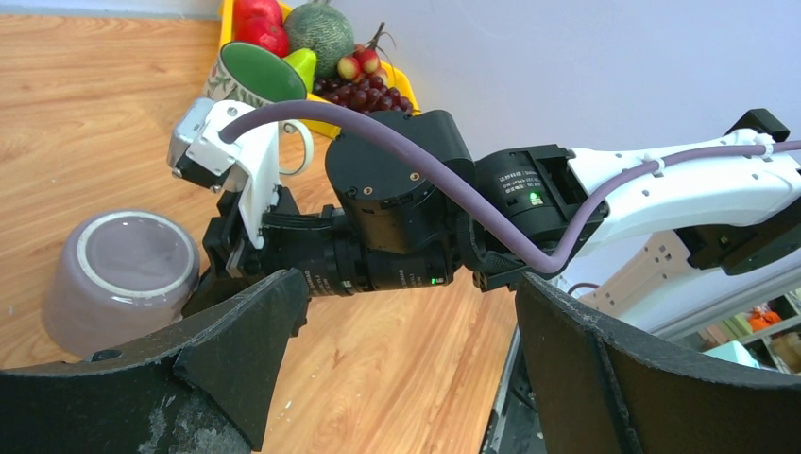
Query: Please indicate whether the robot's gripper is to the left or right of the handle seen at (290, 130) in the image.
A: right
B: left
Result: A
Query: Which sideways direction, as seen in the image, moves the gripper toward the mug seen at (254, 79)?
A: left
B: right
Result: A
